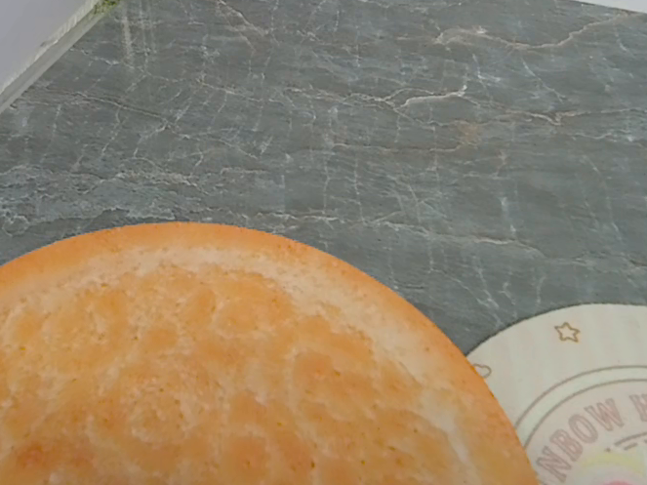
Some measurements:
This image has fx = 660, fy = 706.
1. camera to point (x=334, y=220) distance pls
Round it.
0.28 m
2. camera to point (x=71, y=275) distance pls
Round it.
0.24 m
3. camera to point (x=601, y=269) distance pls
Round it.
0.28 m
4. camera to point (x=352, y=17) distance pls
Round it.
0.39 m
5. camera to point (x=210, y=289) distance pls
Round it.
0.24 m
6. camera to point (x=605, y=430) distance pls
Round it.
0.23 m
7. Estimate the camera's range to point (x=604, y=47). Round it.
0.39 m
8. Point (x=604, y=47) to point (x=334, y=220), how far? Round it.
0.21 m
